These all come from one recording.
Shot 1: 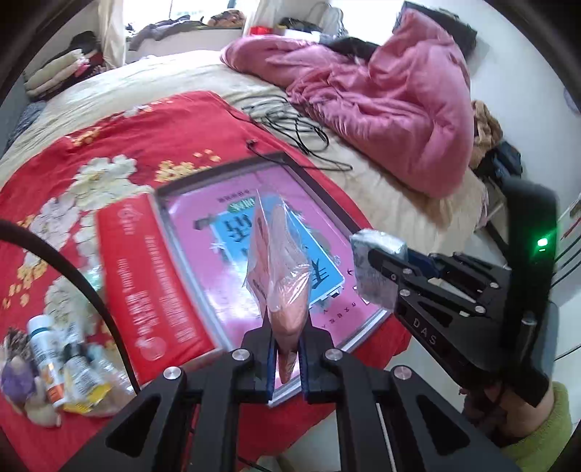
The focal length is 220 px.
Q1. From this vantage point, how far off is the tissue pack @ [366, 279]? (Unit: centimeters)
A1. 20.4cm

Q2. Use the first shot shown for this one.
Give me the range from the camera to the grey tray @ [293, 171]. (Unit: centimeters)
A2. 36.3cm

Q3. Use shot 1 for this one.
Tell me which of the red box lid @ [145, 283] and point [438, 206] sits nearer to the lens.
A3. The red box lid @ [145, 283]

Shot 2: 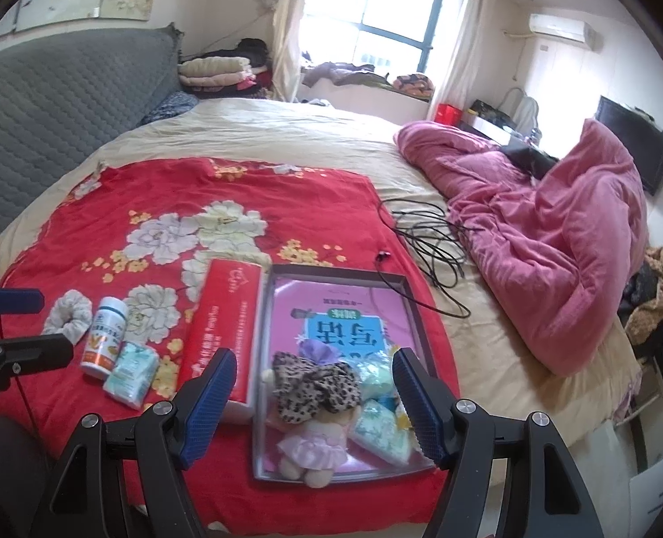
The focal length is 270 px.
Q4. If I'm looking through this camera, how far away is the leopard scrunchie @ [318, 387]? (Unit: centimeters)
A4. 23.3cm

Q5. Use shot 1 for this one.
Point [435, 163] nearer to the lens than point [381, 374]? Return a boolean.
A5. False

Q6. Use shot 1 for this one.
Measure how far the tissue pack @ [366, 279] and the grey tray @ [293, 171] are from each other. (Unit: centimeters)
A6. 23.9cm

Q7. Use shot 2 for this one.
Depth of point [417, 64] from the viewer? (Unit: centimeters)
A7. 277.5cm

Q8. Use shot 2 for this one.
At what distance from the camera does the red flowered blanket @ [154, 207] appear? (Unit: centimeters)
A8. 51.8cm

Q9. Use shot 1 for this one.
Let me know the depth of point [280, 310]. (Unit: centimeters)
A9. 8.6cm

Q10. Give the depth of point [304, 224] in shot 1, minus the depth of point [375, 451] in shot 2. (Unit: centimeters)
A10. 7.7cm

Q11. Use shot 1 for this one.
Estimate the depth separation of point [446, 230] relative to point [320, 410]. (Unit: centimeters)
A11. 21.6cm

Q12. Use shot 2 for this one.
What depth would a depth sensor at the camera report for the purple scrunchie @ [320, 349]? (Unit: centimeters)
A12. 31.6cm

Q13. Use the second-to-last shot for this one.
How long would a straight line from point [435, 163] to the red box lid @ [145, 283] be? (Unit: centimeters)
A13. 50.5cm

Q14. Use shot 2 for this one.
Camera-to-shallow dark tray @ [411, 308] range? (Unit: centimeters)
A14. 42.1cm

